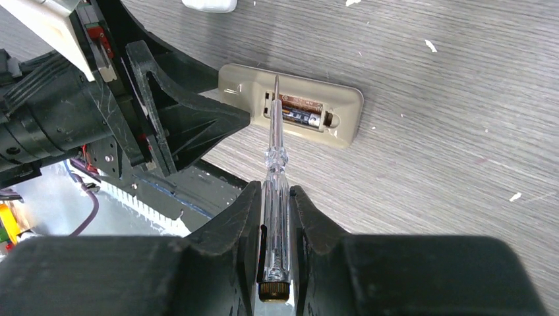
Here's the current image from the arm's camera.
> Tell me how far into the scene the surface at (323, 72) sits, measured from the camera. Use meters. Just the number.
0.235
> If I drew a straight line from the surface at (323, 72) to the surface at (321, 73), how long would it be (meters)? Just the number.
0.002
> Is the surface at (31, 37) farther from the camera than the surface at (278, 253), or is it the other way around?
surface at (31, 37)
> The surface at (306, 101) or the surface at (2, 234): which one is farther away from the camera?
surface at (2, 234)
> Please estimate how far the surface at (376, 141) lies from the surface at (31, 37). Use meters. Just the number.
0.490
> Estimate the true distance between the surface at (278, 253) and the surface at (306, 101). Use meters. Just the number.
0.148
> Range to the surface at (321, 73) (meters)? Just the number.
0.236
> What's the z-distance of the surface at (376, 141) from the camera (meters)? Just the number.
0.235
